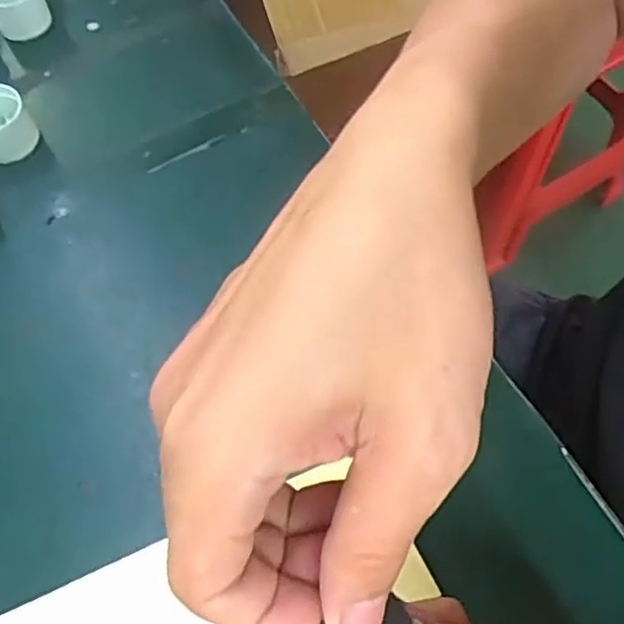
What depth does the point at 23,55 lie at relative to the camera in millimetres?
490

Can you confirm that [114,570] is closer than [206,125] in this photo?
Yes

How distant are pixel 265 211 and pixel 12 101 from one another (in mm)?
186

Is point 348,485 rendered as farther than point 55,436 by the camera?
No

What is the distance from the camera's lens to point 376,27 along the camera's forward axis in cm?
48.2

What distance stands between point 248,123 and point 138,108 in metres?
0.08

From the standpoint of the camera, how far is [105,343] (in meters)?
0.39

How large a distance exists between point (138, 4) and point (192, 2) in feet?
0.14

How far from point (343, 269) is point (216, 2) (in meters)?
0.43

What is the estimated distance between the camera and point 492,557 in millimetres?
341

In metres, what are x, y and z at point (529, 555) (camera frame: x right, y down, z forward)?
(0.109, 0.122, 0.338)

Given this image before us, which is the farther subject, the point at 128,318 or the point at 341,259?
the point at 128,318

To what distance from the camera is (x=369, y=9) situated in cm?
49.7

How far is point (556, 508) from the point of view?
338mm

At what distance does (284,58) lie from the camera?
1.607ft

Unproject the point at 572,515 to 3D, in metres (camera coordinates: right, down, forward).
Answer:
(0.130, 0.101, 0.336)

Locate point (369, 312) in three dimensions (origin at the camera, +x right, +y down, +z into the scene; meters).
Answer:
(0.013, 0.000, 0.154)

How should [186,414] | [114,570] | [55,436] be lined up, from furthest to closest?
[55,436] → [114,570] → [186,414]

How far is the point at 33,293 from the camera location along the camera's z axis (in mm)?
403

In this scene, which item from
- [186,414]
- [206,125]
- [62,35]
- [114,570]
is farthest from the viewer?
[62,35]

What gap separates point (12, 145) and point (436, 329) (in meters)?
0.38

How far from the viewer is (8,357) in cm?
38.4

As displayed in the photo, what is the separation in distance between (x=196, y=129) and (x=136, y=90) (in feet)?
0.20
